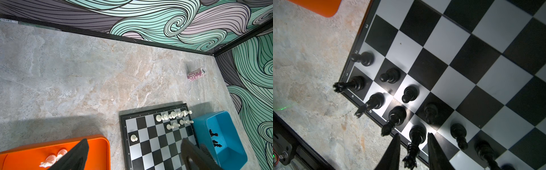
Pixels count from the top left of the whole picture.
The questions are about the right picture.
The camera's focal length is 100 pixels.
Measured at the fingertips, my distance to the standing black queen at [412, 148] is 0.3 in.
